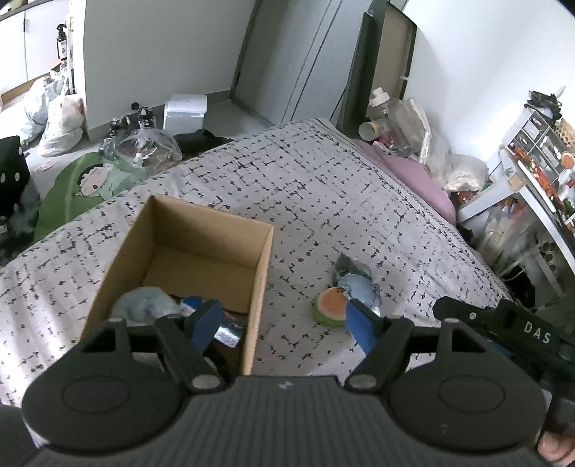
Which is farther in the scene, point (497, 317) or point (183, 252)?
point (183, 252)

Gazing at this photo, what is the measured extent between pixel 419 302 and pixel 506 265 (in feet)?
2.28

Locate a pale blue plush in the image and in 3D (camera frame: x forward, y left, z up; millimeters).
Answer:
[144, 305], at (225, 133, -63)

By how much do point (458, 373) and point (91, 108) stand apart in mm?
1362

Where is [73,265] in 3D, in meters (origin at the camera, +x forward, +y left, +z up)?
(0.268, 0.276, -0.034)

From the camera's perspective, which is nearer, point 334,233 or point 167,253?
point 167,253

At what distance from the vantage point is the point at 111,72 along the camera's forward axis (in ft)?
2.63

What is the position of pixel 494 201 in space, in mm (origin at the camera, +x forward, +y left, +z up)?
(526, -537, 98)

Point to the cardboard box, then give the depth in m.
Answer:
(201, 258), 0.339 m

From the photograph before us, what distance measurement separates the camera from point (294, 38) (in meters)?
1.03

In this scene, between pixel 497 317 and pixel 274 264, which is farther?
pixel 274 264

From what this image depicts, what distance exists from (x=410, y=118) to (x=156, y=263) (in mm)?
745

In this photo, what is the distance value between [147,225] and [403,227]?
1.471 feet

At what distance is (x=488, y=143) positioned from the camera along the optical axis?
2.385 ft

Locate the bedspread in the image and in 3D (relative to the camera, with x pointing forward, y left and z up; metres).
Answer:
(323,186), at (0.492, -0.073, 0.098)

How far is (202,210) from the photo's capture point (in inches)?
11.23

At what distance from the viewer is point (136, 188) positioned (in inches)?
14.43

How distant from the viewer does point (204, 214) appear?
0.29 metres

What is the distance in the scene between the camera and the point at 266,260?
10.35 inches

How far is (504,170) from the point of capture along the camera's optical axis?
1.628 feet
